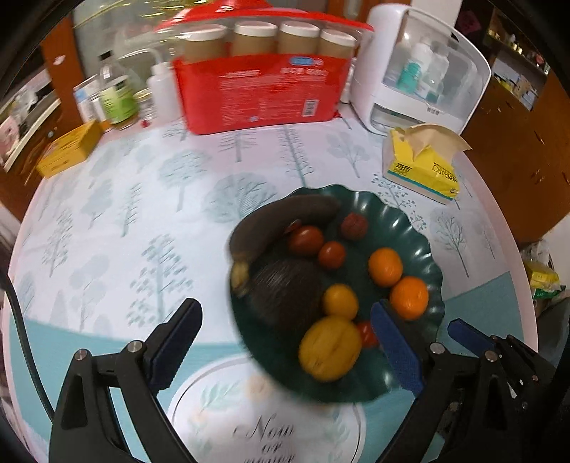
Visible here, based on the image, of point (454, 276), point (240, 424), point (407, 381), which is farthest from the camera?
point (454, 276)

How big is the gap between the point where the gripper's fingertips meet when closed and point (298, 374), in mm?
92

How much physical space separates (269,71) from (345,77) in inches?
5.53

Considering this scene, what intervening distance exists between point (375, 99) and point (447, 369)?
15.96 inches

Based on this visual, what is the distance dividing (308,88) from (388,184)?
202mm

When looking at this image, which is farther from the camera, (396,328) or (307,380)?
(307,380)

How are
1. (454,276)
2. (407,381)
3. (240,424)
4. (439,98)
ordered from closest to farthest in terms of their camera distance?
(407,381) → (240,424) → (454,276) → (439,98)

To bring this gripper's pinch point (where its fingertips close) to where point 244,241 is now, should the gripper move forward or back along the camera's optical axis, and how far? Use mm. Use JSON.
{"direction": "forward", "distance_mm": 54}

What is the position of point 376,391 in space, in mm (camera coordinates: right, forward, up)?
(87, 157, -142)

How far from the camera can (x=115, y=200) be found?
257 mm

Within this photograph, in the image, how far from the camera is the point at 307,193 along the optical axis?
0.250 metres

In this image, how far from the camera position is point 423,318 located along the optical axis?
199 millimetres

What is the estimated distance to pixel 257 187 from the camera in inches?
11.15

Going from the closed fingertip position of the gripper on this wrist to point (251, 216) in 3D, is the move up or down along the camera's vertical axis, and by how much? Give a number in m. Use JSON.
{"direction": "up", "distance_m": 0.057}

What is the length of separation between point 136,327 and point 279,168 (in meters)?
0.277

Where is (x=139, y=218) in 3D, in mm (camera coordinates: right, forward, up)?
(-193, 246, 31)

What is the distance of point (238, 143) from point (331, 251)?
23.5 cm

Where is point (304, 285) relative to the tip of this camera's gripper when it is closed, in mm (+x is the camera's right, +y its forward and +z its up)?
(16, 41, -1)

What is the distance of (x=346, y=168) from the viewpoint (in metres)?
0.317

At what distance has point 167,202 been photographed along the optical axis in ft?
0.856

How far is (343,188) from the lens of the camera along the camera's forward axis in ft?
0.848

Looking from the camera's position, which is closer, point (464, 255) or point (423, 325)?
point (423, 325)

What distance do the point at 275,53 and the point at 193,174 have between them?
0.214 metres

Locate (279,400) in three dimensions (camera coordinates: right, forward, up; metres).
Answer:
(-0.004, 0.169, -0.152)

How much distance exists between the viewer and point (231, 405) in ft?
0.531

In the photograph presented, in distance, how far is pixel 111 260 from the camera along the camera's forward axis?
0.215 m
